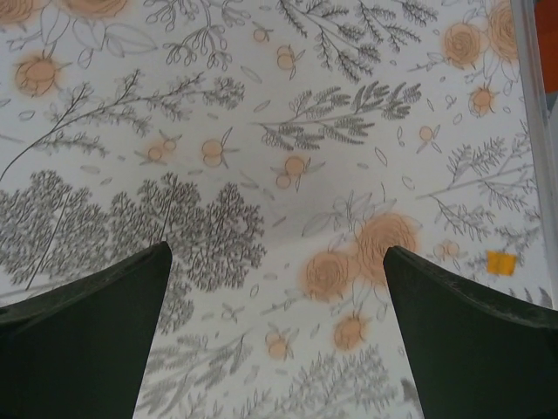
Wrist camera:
depth reading for point column 241, row 302: 19.5 centimeters.
distance from camera to point column 364, row 325: 21.2 centimeters.
point column 370, row 283 z-depth: 21.2 centimeters.
distance camera to point column 393, row 112: 21.3 centimeters.
point column 253, row 342 / point column 238, row 21 distance: 18.2 centimeters.
distance from camera to point column 253, row 342: 19.7 centimeters.
distance camera to point column 238, row 21: 19.1 centimeters.
point column 290, row 22 depth from viewpoint: 19.7 centimeters.
